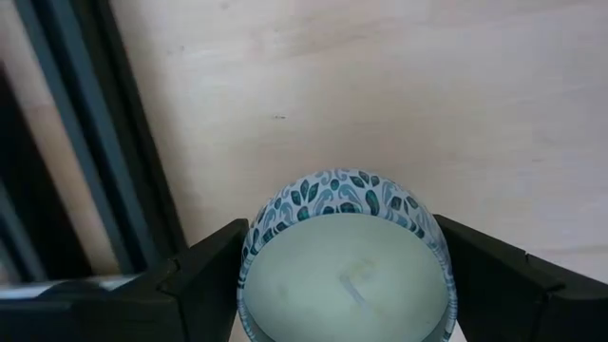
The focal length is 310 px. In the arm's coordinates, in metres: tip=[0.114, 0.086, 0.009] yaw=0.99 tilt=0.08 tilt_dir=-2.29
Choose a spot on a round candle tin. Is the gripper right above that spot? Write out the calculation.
Round candle tin: pixel (344, 261)
Where the gripper would land: (334, 227)
Offset right in the picture ≈ 0.002 m
Offset up in the picture ≈ 0.007 m, after correcting for the viewing angle (in raw pixels, the point is below the landing spot)
Picture right, in the arm's axes = (cos(yaw), sin(yaw)) = (cos(0.99), sin(0.99)) = (0.549, 0.836)
Picture up, in the arm's axes = (-sin(yaw), cos(yaw)) = (-0.836, 0.549)
Move = offset right * picture right + offset up * picture up = 0.002 * (0.549, 0.836) + 0.007 * (-0.836, 0.549) = (-0.005, 0.006) m
Target = tip + move = (0.114, 0.086) + (-0.005, 0.006) = (0.109, 0.092) m
Distance to move = sqrt((-0.005)^2 + 0.006^2) = 0.008 m
Lined up (within 0.02 m)? 0.008 < 0.02, so yes
